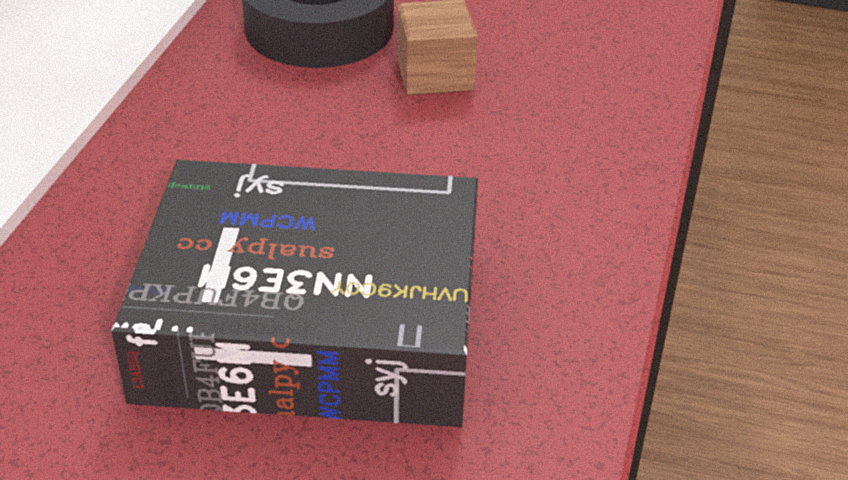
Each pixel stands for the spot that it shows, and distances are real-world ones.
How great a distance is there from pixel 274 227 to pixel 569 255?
3.70 inches

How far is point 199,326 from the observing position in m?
0.309

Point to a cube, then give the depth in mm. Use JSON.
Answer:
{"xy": [436, 47], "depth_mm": 428}

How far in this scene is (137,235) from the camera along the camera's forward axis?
0.379 meters

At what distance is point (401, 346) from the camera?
30.5 centimetres

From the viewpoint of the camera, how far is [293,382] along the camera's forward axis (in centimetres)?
31.6

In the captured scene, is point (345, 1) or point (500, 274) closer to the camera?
point (500, 274)

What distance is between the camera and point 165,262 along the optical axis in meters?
0.327

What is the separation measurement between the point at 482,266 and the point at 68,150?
0.470ft

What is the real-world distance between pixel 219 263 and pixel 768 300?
150.5cm

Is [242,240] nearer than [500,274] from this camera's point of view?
Yes

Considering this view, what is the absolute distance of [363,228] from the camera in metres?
0.339

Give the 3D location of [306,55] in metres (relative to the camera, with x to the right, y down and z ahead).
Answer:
(-0.043, -0.068, 0.450)

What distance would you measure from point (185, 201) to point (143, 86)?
11.0cm

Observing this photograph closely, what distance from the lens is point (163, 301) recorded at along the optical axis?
0.316 m

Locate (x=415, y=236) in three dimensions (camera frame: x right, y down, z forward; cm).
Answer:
(-0.2, -0.1, 33.7)

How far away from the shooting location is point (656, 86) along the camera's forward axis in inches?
17.65

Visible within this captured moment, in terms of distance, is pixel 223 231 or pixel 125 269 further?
pixel 125 269
